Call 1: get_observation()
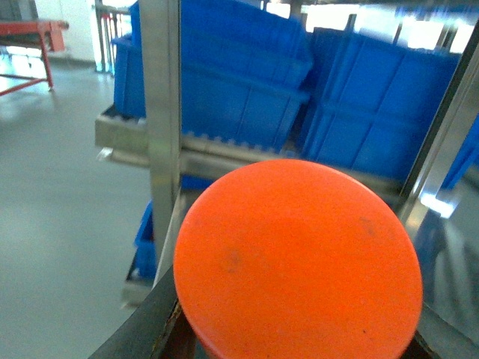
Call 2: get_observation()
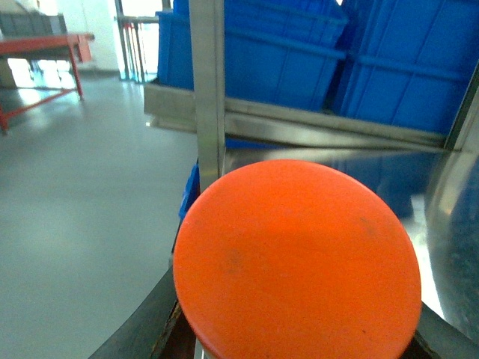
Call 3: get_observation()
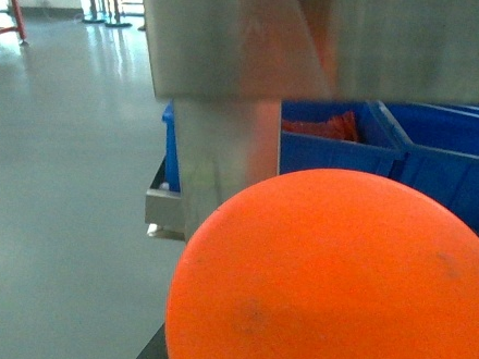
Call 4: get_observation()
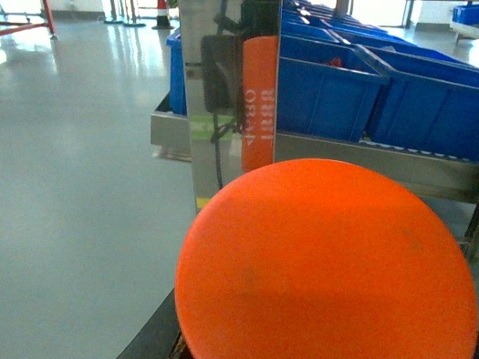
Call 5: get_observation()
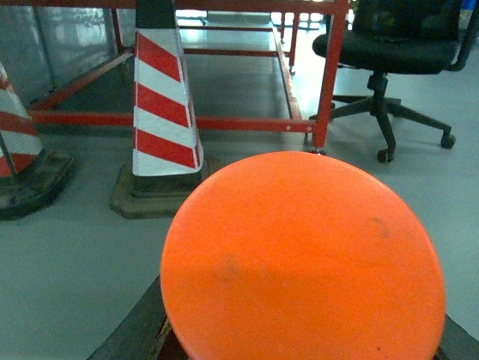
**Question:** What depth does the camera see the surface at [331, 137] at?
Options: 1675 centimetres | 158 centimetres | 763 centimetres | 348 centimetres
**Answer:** 158 centimetres

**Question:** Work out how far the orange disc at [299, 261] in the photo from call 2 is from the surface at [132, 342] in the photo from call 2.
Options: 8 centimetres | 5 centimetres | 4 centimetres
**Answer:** 4 centimetres

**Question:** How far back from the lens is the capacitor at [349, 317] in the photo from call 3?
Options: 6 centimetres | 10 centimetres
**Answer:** 6 centimetres

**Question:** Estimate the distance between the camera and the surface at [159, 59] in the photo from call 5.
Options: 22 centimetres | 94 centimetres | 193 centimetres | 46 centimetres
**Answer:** 94 centimetres

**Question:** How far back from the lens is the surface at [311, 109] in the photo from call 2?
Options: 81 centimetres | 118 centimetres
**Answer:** 81 centimetres

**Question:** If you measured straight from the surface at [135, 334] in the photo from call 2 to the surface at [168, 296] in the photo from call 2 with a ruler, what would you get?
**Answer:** 1 centimetre

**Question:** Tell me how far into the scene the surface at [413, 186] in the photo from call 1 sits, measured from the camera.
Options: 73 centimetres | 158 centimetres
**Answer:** 73 centimetres

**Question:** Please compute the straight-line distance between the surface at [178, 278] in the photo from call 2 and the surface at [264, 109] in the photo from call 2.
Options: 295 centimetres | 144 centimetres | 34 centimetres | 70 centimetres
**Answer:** 70 centimetres

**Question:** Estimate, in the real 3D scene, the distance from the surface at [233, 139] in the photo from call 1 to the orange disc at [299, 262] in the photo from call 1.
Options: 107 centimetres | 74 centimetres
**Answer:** 74 centimetres

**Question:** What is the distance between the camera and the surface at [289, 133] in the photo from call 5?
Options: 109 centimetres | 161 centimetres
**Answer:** 161 centimetres

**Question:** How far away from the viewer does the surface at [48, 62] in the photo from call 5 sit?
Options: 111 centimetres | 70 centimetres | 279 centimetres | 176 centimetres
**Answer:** 176 centimetres

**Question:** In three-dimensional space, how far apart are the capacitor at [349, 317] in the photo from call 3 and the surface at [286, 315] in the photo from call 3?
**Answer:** 1 centimetre

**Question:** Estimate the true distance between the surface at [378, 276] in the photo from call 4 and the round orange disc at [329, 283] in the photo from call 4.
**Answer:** 1 centimetre

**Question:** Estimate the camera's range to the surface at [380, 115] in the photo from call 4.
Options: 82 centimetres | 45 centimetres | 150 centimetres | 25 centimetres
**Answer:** 82 centimetres

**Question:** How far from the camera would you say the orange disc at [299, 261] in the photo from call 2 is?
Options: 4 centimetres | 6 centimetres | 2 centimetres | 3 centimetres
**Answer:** 6 centimetres

